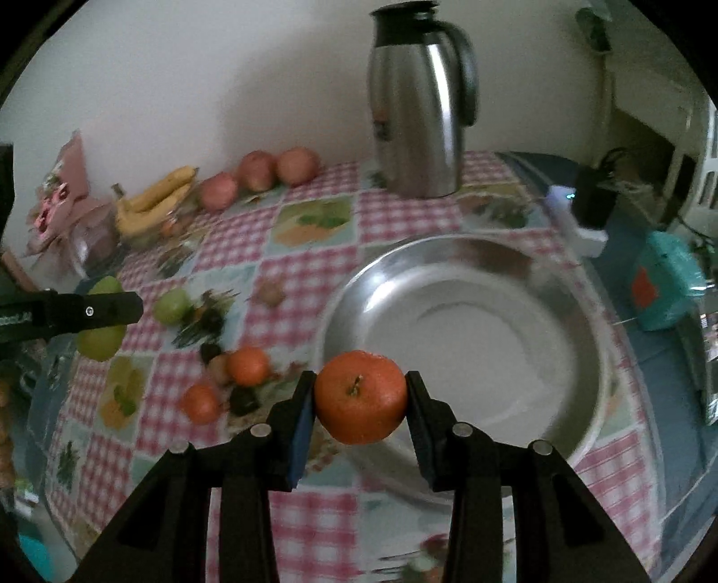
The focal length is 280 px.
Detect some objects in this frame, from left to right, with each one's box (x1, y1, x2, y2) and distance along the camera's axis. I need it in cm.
yellow banana: [116, 184, 192, 237], 38.4 cm
yellow banana: [126, 166, 198, 213], 39.6 cm
red apple: [200, 172, 238, 212], 41.0 cm
red apple: [235, 150, 276, 192], 41.1 cm
red apple: [276, 147, 320, 187], 39.9 cm
large metal bowl: [312, 235, 609, 502], 21.5 cm
white power strip: [545, 185, 608, 257], 22.9 cm

